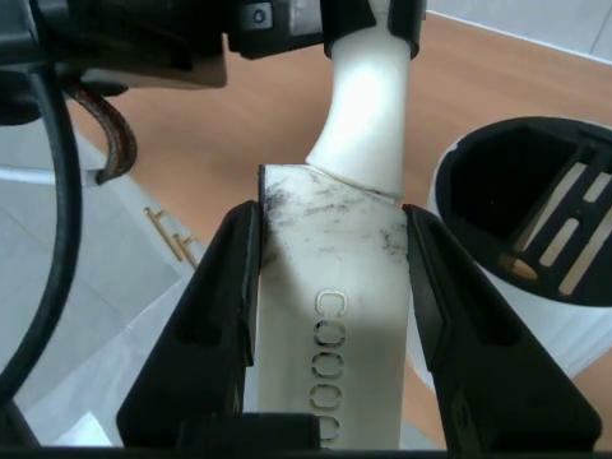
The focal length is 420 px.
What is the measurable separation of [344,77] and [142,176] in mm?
567

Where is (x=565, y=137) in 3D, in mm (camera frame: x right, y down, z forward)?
(171, -61, 275)

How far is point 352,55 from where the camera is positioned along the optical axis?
142 millimetres

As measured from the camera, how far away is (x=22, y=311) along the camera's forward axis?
105.0 centimetres

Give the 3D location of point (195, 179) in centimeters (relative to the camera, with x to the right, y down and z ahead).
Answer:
(-16.5, -7.5, 61.9)

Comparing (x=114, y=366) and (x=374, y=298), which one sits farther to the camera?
(x=114, y=366)

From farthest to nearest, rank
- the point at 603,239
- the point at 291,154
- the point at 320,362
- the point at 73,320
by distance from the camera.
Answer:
the point at 73,320 > the point at 291,154 > the point at 603,239 > the point at 320,362

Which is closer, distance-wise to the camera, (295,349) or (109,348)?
(295,349)

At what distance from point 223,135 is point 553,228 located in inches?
21.17

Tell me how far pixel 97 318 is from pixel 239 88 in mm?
805

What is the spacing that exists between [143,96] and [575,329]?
0.80 m

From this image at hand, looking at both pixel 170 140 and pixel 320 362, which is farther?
pixel 170 140

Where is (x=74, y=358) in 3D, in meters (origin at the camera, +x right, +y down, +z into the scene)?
(-0.668, 0.374, 1.185)

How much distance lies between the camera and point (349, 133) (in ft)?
0.46

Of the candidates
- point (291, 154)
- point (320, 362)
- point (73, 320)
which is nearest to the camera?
point (320, 362)

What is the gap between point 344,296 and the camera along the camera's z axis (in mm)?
132

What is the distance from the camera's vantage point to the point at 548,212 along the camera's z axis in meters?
0.26

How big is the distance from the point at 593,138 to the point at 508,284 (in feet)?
0.43

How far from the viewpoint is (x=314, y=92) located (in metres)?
0.72

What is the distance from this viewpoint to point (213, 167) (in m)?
0.63

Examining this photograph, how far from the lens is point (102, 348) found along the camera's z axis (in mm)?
1245

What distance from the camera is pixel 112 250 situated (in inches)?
43.16

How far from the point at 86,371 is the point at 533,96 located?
133.9 cm
